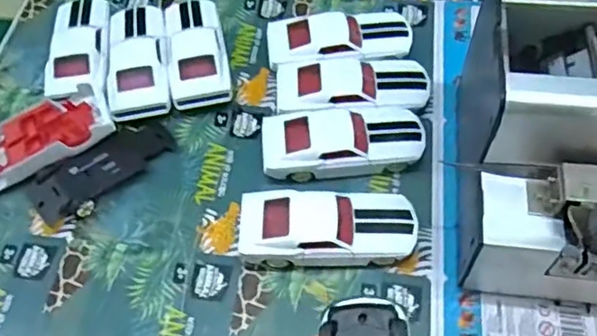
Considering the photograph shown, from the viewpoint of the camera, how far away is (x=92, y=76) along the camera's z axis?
19.46 inches

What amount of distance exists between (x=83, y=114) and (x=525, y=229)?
1.168ft

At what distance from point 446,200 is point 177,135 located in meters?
0.234

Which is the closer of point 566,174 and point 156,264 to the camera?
point 566,174

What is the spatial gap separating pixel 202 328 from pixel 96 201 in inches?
5.50

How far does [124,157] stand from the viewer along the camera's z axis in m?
0.472

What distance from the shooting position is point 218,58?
1.631ft

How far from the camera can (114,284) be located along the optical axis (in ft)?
1.393

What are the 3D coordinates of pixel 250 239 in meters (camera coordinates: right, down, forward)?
(-0.035, 0.052, 0.405)

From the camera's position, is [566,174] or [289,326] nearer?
[566,174]

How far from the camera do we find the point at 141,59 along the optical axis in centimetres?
50.2

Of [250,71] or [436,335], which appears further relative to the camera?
[250,71]

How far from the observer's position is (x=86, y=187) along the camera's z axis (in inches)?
17.92

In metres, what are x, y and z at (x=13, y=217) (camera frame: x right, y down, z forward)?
(-0.232, 0.040, 0.458)

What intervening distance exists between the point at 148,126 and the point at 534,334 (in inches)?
13.57

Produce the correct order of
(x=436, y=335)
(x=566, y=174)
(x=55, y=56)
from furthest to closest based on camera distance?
(x=55, y=56) → (x=436, y=335) → (x=566, y=174)

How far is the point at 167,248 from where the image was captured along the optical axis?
43.7cm

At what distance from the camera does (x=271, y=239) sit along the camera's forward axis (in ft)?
1.324

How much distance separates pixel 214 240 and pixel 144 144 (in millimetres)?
108

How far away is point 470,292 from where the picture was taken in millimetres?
406

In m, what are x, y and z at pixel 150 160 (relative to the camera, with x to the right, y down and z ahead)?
(-0.125, -0.006, 0.474)

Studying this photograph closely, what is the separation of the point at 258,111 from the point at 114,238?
16.2cm

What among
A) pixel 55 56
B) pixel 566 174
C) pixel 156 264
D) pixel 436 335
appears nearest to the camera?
pixel 566 174
